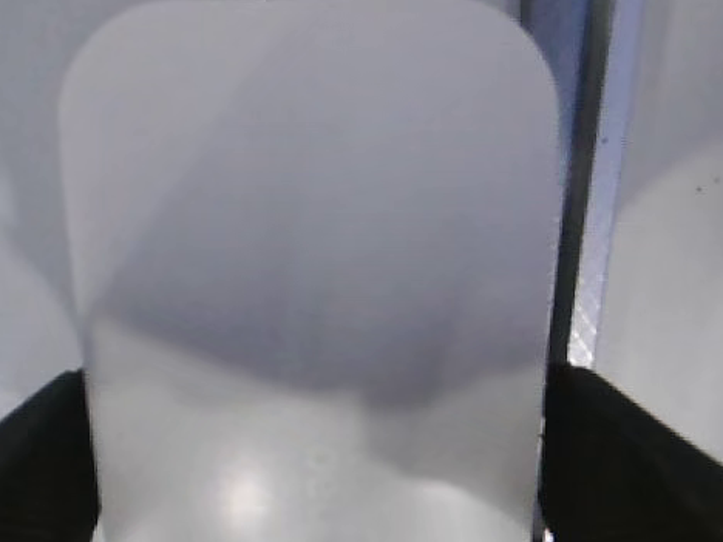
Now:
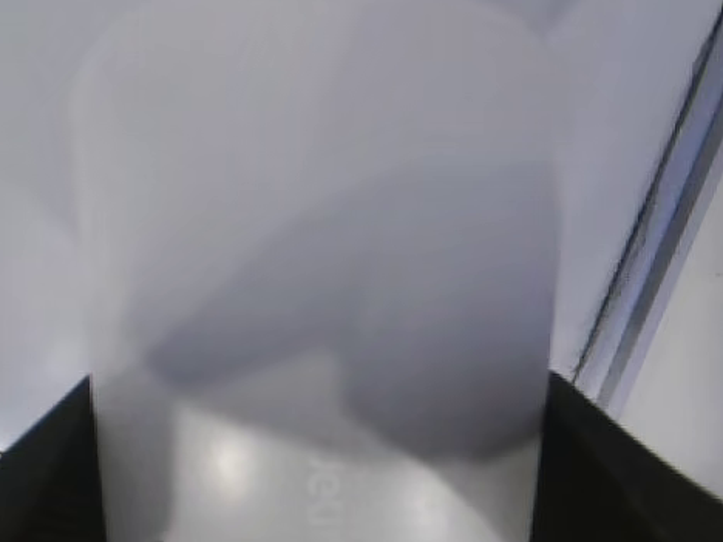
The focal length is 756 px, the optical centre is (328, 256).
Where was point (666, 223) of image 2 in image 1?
[564, 145]
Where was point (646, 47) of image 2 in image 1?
out of view
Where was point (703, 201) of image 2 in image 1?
[624, 89]
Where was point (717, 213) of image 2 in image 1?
[670, 100]
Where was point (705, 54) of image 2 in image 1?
out of view
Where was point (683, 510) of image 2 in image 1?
on the gripper
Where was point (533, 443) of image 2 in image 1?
on the gripper
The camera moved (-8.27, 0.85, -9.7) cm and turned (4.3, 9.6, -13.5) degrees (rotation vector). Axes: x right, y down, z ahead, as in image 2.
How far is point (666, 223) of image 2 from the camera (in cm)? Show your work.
In image 1: (564, 145)
Lens distortion: small
Corrected for the turn = (564, 145) rotated by (-4.3, -9.6, 13.5) degrees = (443, 246)
Shift in x = 443 − 666 = -223 px
Pixels from centre = 443 − 328 = 115 px
Depth = (focal length × move right − pixels from centre × move ahead) / shift = (756 × (-8.27) − 115 × (-9.7)) / (-223) = (-6252.12 − (-1115.5)) / (-223) = -5136.62 / (-223) = 23.0 cm
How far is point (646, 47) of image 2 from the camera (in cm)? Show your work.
In image 1: out of view, so can't triangulate
Depth by eye ≈ 21.4 cm
